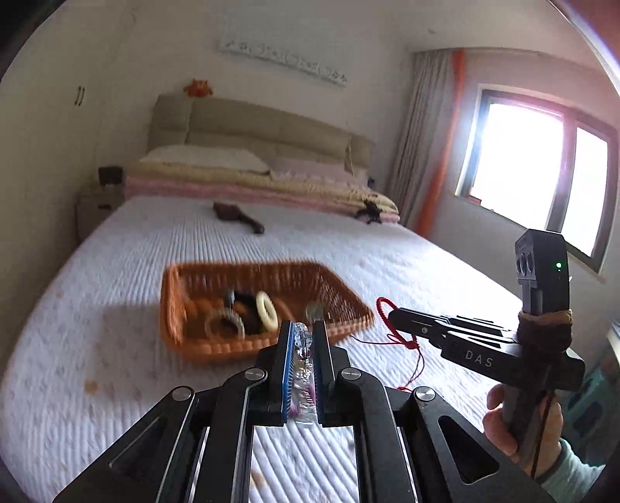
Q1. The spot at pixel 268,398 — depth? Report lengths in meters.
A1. 0.07 meters

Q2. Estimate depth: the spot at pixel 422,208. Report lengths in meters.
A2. 2.03 meters

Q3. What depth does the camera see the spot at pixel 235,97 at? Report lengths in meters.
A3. 1.45 meters

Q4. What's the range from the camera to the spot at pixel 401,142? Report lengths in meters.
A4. 2.12 meters

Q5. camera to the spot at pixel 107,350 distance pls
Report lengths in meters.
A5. 0.21 meters

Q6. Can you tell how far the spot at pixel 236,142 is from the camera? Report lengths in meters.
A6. 1.49 meters

